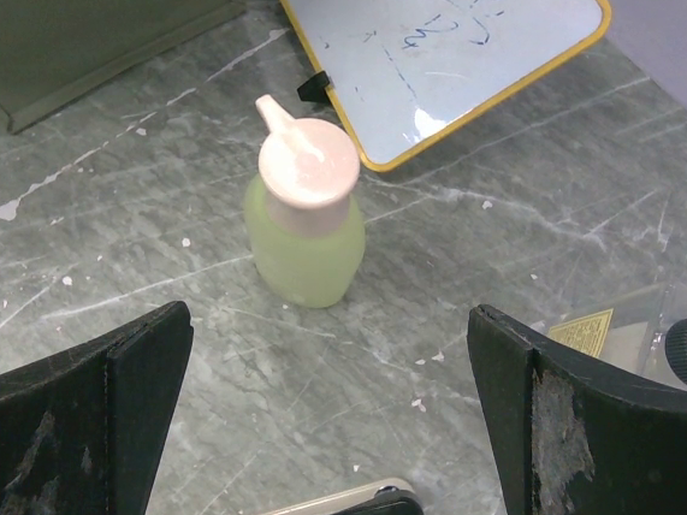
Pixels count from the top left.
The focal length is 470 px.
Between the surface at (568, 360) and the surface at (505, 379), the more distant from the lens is the surface at (505, 379).
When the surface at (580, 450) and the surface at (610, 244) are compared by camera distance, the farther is the surface at (610, 244).
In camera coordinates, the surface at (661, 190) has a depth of 45.8 cm.
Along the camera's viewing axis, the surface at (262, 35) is 46.1 cm out.
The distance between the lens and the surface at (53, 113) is 41.1 cm.
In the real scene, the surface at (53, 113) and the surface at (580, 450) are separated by 47.1 cm, point to point.
